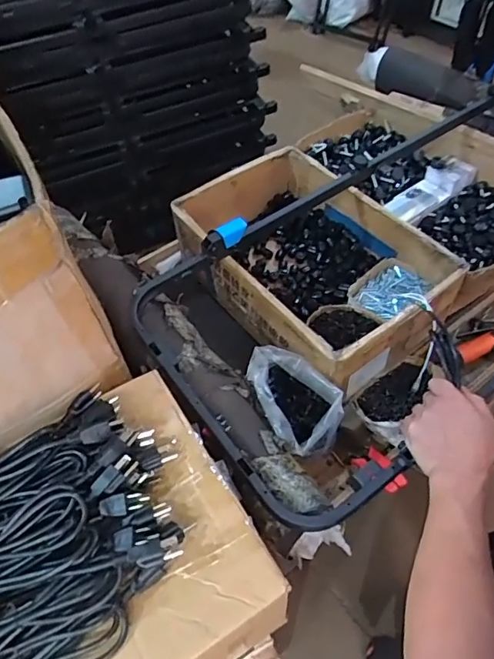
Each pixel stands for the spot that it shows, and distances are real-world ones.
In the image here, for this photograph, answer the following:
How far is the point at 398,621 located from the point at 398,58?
4.868 feet

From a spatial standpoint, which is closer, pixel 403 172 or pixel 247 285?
pixel 247 285

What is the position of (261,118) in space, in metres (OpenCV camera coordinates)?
(0.052, -0.770, 1.800)

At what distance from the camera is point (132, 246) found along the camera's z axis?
1.93 metres

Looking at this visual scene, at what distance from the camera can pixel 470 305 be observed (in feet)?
3.46

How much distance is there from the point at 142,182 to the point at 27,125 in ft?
1.42

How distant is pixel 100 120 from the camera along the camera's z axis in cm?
154.6

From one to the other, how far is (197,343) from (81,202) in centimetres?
116.3

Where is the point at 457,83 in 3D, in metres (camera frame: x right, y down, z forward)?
(0.542, -0.633, 1.266)

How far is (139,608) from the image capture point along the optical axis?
1.725 feet

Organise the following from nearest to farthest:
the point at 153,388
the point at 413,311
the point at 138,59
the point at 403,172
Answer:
1. the point at 153,388
2. the point at 413,311
3. the point at 403,172
4. the point at 138,59

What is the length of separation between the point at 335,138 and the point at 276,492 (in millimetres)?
977

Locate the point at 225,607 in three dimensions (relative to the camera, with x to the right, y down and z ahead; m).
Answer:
(-0.023, 0.295, 0.522)

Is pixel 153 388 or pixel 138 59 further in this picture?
pixel 138 59

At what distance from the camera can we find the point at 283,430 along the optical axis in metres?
0.76

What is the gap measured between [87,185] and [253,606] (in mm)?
1544

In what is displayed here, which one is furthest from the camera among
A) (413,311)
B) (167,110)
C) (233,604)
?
(167,110)

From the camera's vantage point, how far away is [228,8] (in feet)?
5.02

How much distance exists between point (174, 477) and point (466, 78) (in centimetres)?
123.3

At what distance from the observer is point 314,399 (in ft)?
2.81

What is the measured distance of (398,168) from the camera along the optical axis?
3.966ft

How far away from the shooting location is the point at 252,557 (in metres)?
0.55

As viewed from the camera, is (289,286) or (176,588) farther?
(289,286)
